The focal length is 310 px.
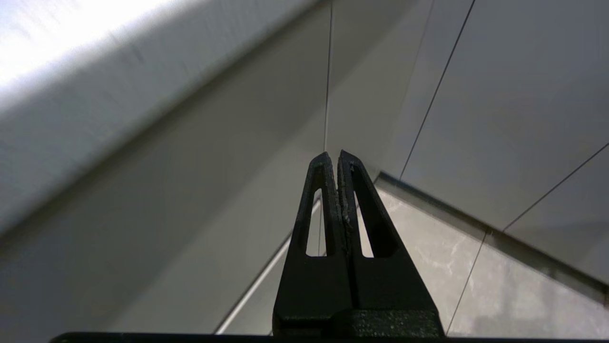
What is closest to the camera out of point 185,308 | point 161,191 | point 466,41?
point 161,191

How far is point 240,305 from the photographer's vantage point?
43.2 cm

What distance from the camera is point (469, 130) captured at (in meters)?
0.701

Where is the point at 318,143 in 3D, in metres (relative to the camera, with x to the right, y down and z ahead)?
(0.018, -0.041, 0.394)

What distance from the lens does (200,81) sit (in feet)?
0.563

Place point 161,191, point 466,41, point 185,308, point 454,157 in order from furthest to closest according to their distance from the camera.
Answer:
point 454,157 → point 466,41 → point 185,308 → point 161,191

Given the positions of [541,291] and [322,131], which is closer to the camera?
[322,131]

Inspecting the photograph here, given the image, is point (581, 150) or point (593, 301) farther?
point (593, 301)

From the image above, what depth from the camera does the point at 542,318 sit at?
0.844m

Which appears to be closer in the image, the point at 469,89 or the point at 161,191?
the point at 161,191

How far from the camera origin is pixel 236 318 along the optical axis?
1.439ft

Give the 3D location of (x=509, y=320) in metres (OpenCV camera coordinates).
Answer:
(0.575, 0.404, 0.849)

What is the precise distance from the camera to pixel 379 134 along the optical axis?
68.7 cm

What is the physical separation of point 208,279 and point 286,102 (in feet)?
0.623

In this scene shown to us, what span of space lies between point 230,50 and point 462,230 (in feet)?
3.360

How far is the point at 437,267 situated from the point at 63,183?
3.232ft

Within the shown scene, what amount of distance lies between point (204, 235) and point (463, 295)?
0.885m

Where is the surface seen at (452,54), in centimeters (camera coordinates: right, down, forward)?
(29.1, -23.7, 59.8)

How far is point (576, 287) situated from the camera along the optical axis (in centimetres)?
86.9

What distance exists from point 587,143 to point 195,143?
0.720m

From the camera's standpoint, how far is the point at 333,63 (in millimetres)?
318

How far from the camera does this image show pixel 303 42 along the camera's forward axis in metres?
0.251

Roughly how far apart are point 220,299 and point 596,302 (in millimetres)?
1061
